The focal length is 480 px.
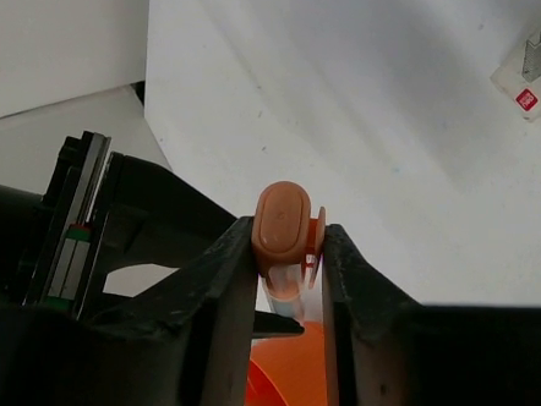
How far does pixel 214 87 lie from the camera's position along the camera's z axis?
0.55 m

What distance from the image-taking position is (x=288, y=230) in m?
0.13

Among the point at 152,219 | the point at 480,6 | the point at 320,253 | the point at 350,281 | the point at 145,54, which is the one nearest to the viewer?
the point at 350,281

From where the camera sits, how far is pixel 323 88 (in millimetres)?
373

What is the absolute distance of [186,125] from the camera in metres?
0.67

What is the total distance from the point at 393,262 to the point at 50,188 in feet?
0.88

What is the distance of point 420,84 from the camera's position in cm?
28.6

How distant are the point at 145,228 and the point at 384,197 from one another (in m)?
0.21

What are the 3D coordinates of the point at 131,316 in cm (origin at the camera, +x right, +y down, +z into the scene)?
(-2.2, 1.8, 7.8)

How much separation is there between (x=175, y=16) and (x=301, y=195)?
1.674 ft

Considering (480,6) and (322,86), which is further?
(322,86)

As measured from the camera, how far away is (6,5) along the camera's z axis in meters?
0.62

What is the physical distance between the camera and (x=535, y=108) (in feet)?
0.70

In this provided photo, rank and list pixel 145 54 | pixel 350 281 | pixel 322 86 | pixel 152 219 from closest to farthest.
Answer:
pixel 350 281 < pixel 152 219 < pixel 322 86 < pixel 145 54

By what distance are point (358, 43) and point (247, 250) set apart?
24.0cm

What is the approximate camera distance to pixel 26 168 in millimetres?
740

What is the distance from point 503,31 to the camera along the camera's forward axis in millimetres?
227

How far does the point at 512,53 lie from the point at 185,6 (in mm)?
421

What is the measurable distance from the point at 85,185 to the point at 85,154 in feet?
0.04

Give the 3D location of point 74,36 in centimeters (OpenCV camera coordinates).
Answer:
(-28.6, -24.4, 71.1)

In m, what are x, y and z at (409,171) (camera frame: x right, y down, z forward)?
(0.095, -0.021, 0.322)

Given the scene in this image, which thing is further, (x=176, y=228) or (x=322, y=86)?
(x=322, y=86)

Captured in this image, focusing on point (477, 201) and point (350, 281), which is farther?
point (477, 201)
